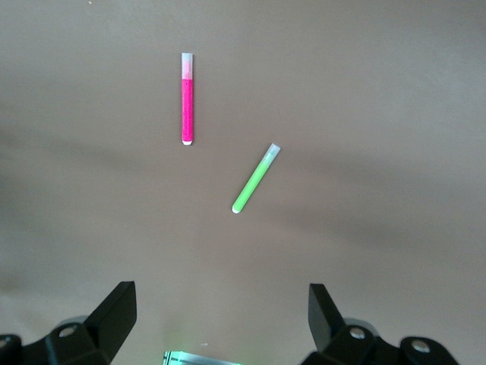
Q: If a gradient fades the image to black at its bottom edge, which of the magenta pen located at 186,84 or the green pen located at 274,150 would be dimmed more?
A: the green pen
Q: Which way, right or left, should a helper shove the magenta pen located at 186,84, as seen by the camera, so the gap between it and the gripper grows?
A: left
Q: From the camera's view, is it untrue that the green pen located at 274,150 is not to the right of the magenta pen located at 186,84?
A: yes
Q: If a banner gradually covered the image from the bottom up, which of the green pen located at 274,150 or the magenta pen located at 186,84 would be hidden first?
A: the green pen
